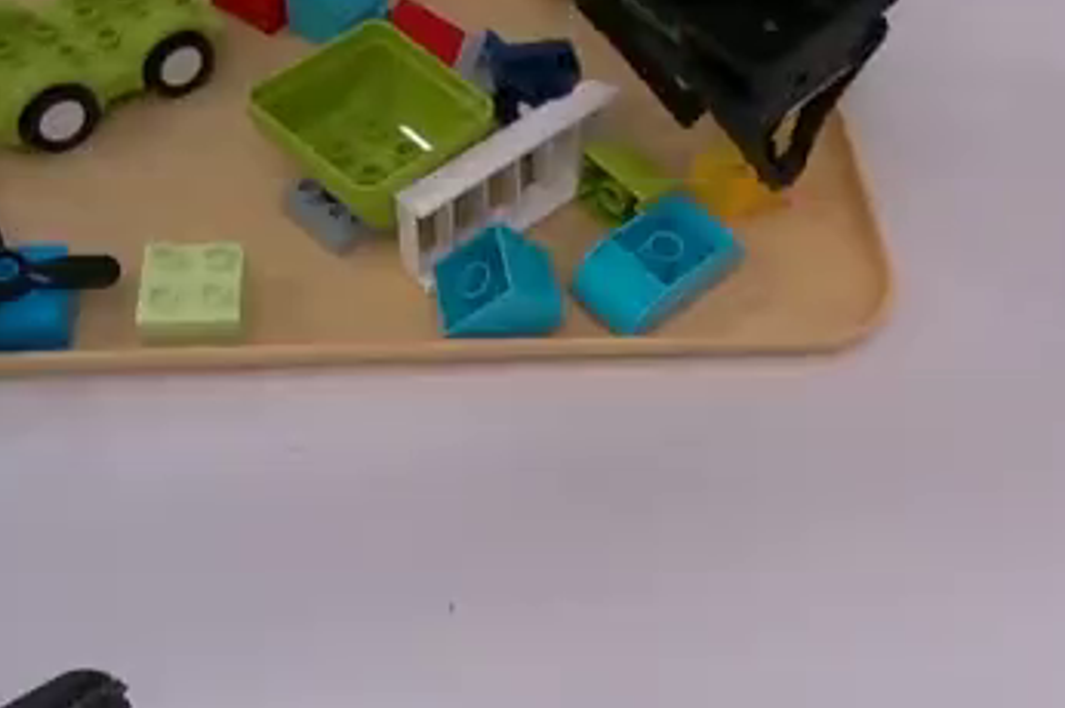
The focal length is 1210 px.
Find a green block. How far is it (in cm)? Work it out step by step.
Position in the image: (192, 284)
Edge pixels: (140, 293), (241, 293)
Apparent size = 241 - 140 = 101 px
Actual size ≈ 3.2 cm
Depth = focal length * actual size / apparent size = 1210 * 3.2 / 101 = 38.3 cm
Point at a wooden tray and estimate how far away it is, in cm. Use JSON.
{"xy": [176, 170], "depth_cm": 44.8}
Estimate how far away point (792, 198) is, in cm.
49.6
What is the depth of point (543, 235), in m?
0.46
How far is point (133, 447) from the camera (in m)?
0.38
